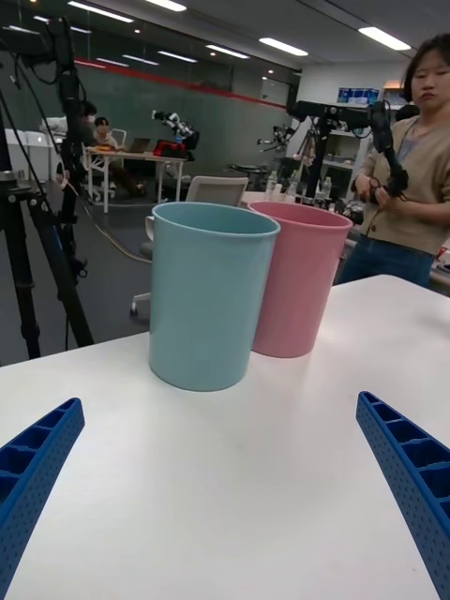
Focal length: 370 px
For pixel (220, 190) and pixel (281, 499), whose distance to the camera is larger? pixel (220, 190)
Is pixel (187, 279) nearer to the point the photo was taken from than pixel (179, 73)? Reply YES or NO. YES.
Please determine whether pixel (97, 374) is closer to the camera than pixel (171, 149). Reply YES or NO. YES.
